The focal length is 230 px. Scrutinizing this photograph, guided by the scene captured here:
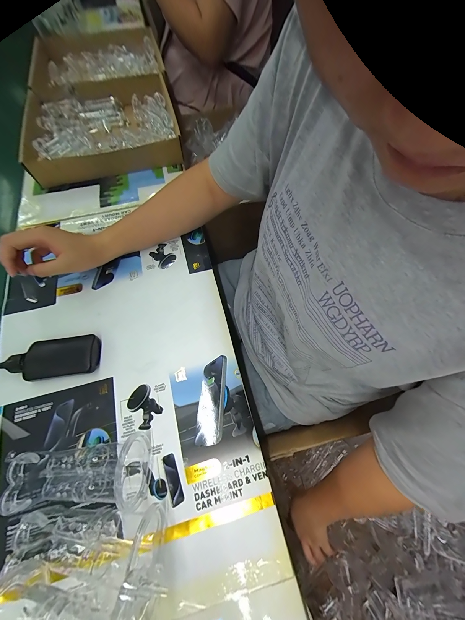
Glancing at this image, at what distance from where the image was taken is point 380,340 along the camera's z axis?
0.684 ft

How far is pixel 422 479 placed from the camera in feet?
0.824

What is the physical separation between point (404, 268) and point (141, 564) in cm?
37.3

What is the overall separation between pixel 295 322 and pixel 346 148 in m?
0.181

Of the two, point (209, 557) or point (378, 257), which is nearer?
point (378, 257)

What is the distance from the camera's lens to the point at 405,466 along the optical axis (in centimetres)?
25.8

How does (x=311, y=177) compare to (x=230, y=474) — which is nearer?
(x=311, y=177)

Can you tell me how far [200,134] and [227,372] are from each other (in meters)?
0.767

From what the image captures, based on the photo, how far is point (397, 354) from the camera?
0.204 meters

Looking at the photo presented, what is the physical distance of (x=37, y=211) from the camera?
461 millimetres

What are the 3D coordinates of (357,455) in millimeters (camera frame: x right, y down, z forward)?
(191, 222, 350)

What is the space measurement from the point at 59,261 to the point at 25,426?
0.732 feet

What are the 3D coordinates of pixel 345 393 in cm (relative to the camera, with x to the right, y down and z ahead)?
(18.6, 13.8, 37.8)

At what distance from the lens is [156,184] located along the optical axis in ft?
1.591

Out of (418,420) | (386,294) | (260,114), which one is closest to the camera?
(386,294)

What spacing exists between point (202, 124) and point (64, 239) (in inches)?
24.94

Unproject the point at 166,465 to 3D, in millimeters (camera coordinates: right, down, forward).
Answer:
(-81, 192, 285)

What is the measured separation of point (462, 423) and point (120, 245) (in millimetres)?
456

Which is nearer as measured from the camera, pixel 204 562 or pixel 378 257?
pixel 378 257

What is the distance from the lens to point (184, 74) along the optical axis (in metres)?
0.743

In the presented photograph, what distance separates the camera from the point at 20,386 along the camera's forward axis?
0.313 metres

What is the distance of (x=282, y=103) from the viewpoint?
252 millimetres

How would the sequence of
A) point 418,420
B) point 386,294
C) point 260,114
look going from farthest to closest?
point 260,114
point 418,420
point 386,294
